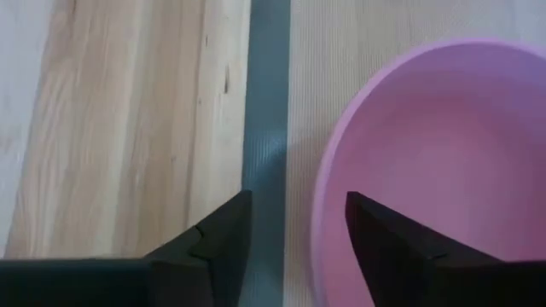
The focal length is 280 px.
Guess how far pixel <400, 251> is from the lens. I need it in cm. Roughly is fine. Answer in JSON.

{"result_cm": 7}

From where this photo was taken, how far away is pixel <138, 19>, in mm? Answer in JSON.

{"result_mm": 156}

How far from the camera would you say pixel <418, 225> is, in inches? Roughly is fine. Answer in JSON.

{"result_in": 3}

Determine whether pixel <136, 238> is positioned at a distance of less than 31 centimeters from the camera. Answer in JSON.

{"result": true}

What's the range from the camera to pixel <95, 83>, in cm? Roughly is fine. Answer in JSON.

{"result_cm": 15}

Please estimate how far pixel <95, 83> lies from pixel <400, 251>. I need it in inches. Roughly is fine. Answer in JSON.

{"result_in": 6}

